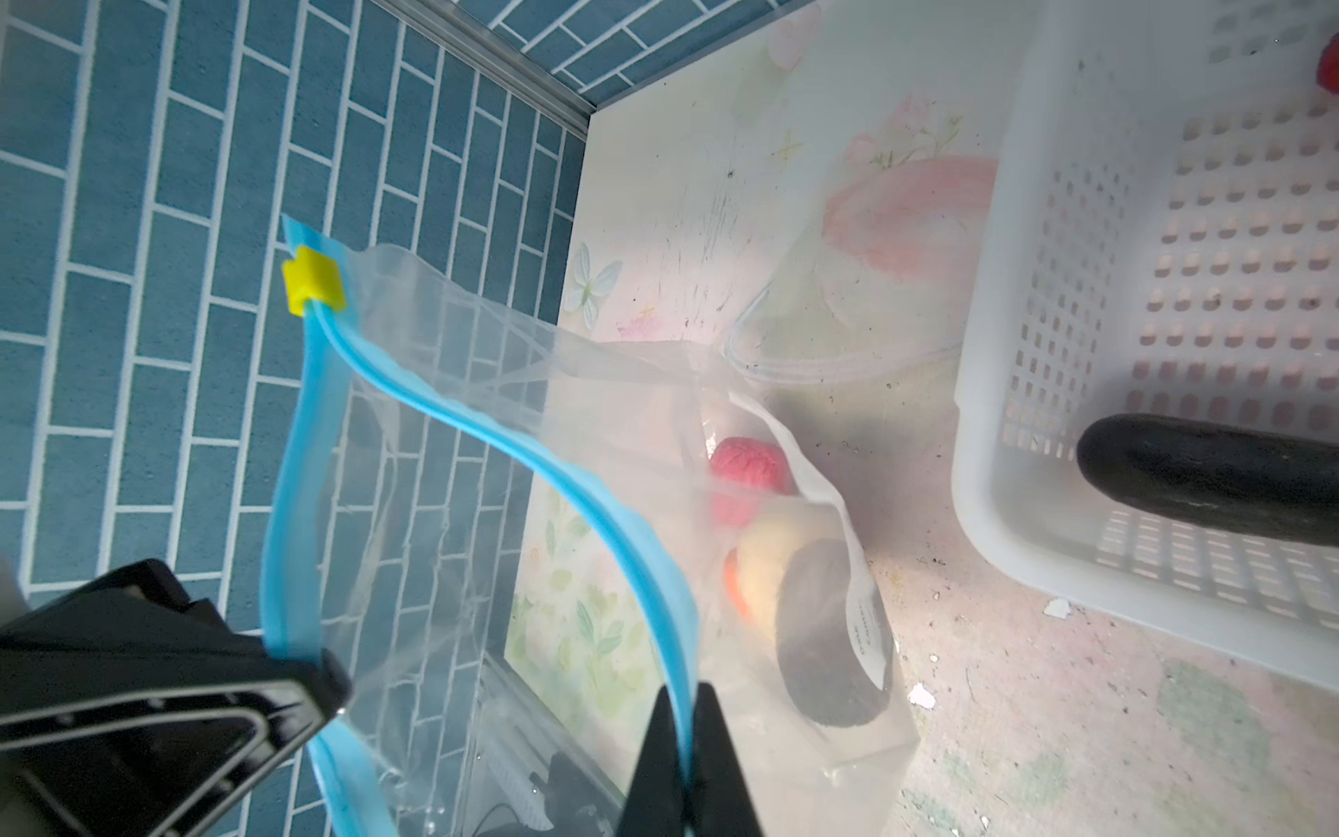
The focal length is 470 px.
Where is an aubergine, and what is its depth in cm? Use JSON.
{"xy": [1238, 480], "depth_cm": 18.9}
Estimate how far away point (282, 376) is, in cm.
48.4
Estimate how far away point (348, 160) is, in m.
0.499
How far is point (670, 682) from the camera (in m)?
0.083
